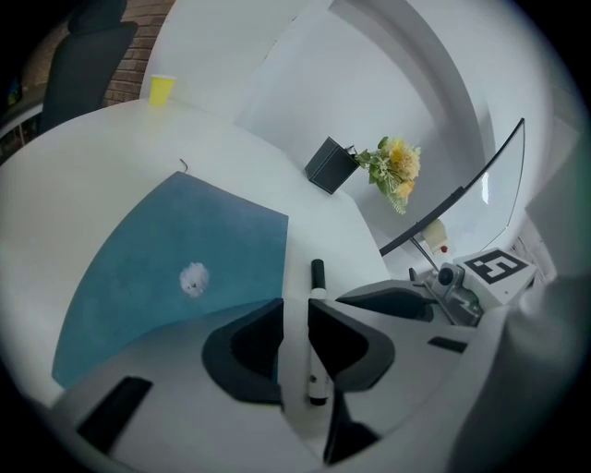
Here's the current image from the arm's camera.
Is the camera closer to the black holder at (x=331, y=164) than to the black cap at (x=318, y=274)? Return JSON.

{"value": false}

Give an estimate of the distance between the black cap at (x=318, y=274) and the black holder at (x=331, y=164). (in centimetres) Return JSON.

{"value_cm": 29}

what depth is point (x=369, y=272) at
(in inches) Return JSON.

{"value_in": 10}

